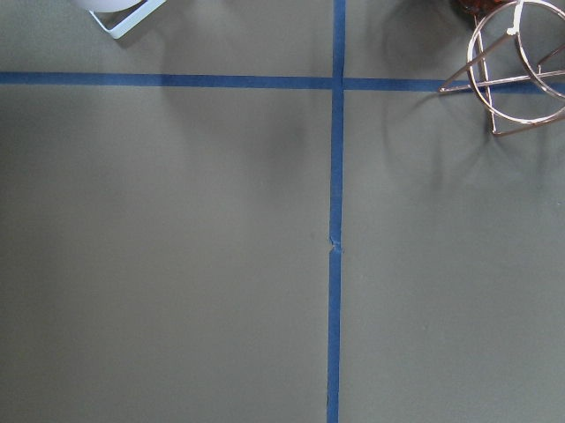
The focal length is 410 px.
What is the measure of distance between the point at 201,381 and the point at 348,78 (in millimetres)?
283

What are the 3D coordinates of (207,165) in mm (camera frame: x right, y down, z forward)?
(-63, -41, 343)

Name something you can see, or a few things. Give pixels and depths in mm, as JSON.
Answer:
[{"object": "small kink", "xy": [333, 249], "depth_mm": 346}, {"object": "brown paper table cover", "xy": [177, 265], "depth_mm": 344}]

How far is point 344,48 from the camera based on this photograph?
34.2 cm

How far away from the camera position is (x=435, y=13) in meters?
0.343

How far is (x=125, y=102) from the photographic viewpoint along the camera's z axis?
34.0 centimetres

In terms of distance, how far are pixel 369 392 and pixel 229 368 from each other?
12.0 cm

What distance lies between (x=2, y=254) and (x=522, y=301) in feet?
1.444

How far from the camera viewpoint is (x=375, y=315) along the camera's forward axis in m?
0.348

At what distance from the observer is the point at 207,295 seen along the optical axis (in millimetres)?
345

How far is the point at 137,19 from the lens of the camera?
334mm

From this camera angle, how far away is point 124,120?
340mm

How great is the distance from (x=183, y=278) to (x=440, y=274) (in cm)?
21.7

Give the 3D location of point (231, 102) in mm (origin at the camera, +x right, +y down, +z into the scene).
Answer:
(-43, -93, 342)

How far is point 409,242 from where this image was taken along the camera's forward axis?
0.347 m
